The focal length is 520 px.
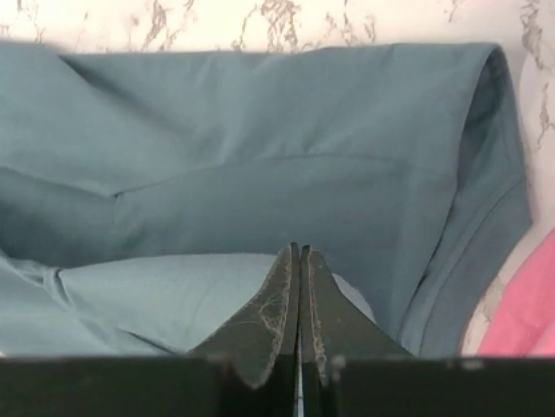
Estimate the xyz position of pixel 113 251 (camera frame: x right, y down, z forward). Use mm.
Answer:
(-121, 31, 395)

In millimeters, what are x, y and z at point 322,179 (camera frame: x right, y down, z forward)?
(29, -19, 332)

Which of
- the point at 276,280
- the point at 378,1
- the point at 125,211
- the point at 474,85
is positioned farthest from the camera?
the point at 125,211

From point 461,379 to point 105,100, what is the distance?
40.5cm

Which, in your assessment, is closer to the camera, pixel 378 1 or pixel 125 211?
pixel 378 1

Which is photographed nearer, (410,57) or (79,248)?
(410,57)

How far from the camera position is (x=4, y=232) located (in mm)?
438

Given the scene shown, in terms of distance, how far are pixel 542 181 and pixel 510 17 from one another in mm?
98

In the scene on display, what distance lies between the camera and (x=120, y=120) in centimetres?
39.4

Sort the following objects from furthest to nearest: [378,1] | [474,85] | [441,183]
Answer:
[378,1]
[441,183]
[474,85]

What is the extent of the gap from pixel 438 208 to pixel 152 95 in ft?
0.729

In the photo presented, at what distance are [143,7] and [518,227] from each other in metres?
0.312

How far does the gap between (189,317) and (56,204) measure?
0.156 meters

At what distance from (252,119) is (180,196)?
0.076m

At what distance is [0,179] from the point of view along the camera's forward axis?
1.463 feet

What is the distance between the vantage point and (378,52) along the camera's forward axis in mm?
313

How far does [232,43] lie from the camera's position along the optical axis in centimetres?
36.7

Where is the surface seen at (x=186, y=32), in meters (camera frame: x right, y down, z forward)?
(-0.066, -0.129, 0.382)

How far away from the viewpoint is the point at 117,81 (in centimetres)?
40.2

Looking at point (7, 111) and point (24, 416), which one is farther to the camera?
point (7, 111)

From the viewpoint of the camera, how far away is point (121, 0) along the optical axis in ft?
1.338

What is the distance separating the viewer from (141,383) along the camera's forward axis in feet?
0.111

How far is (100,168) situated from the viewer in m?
0.402
